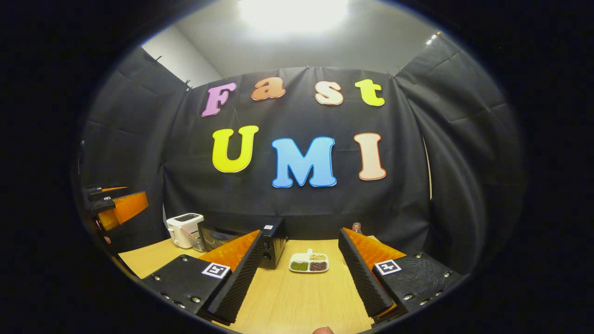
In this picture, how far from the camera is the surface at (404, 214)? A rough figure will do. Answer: roughly 64 cm
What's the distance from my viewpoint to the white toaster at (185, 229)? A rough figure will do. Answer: roughly 48 cm
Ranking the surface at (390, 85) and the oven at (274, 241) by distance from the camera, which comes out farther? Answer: the surface at (390, 85)
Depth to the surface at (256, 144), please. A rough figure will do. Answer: roughly 79 cm
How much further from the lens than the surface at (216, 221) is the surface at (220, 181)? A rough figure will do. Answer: roughly 26 cm
